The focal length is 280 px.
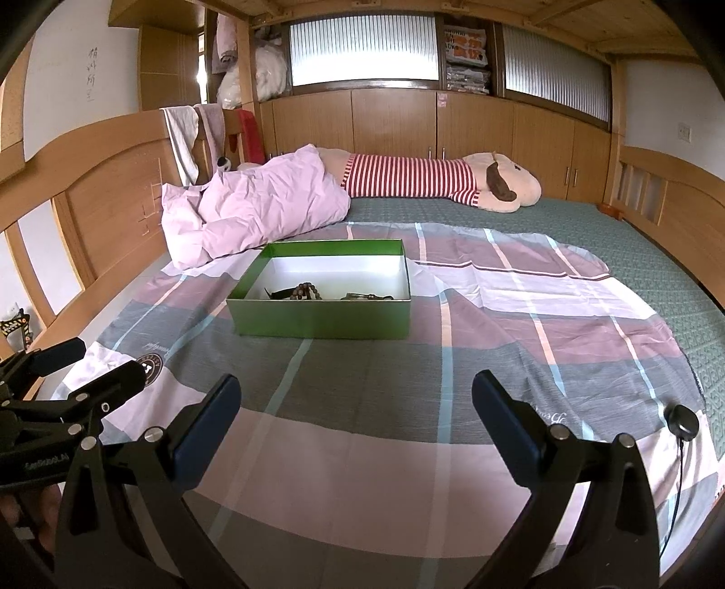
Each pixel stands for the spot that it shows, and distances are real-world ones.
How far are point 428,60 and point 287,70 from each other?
0.675 metres

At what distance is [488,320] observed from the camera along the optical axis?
39.5cm

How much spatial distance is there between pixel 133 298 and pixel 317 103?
43.31 inches

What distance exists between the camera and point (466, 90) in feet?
3.659

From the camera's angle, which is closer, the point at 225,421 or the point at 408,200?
the point at 225,421

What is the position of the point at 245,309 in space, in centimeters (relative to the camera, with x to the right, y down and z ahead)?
(-16.9, 2.2, 39.3)

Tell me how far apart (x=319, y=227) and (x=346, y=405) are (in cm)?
56.9

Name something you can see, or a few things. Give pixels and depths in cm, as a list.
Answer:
- plaid bedsheet (362,452): 26.5 cm

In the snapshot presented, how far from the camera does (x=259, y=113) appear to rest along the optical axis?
3.525ft

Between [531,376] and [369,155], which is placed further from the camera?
[369,155]

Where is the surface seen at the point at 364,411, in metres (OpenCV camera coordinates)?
(0.008, 0.137, 0.310)

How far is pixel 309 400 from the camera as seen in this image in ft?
1.066

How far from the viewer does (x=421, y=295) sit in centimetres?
49.5

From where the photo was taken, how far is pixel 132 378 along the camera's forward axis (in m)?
0.108

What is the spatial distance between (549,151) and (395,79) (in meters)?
0.834

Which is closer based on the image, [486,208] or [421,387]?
[421,387]

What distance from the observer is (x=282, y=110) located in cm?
107.9

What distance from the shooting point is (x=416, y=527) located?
0.189 metres
